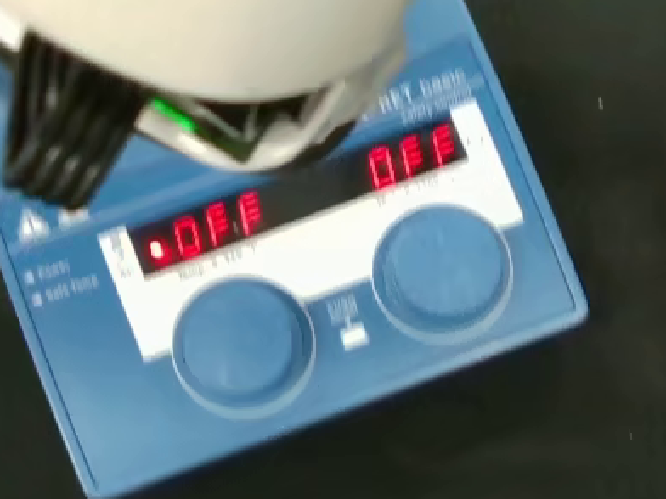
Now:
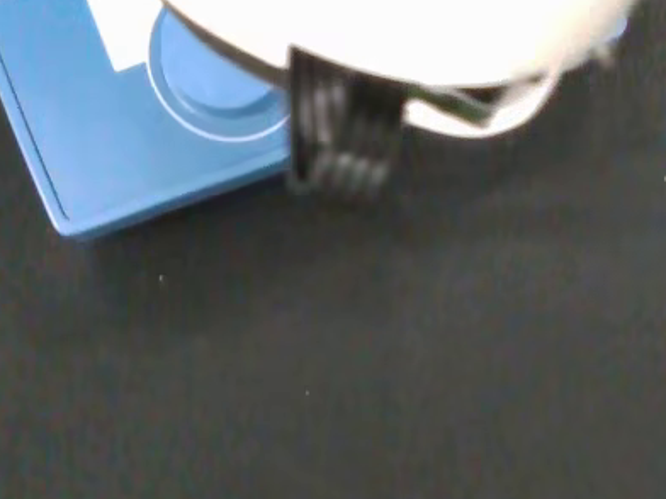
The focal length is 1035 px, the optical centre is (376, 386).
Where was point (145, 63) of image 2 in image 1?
[169, 351]
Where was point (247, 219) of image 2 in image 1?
[257, 474]
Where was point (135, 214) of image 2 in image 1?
[157, 480]
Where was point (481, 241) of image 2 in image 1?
[468, 494]
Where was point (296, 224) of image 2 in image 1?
[301, 479]
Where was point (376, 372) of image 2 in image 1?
out of view
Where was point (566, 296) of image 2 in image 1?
out of view
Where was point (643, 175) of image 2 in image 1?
[612, 433]
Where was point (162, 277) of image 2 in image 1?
out of view
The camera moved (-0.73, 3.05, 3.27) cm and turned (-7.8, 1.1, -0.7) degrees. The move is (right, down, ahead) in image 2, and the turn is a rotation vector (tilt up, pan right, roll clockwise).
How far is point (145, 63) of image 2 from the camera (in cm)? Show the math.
In image 1: (169, 351)
Lens distortion: small
Corrected for the turn = (169, 351) rotated by (7.8, -1.1, 0.7) degrees = (146, 205)
Shift in y = 205 - 63 = 142 px
Pixels from centre = 205 - 386 = -181 px
Depth = (focal length * move down - pixels from centre * move ahead) / shift = (1035 * 3.05 - (-181) * 3.27) / 142 = (3156.75 - (-591.87)) / 142 = 3748.62 / 142 = 26.4 cm
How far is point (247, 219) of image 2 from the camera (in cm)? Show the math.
In image 1: (257, 474)
Lens distortion: small
Corrected for the turn = (257, 474) rotated by (7.8, -1.1, 0.7) degrees = (237, 331)
Shift in y = 331 - 219 = 112 px
Pixels from centre = 331 - 386 = -55 px
Depth = (focal length * move down - pixels from centre * move ahead) / shift = (1035 * 3.05 - (-55) * 3.27) / 112 = (3156.75 - (-179.85)) / 112 = 3336.6 / 112 = 29.8 cm
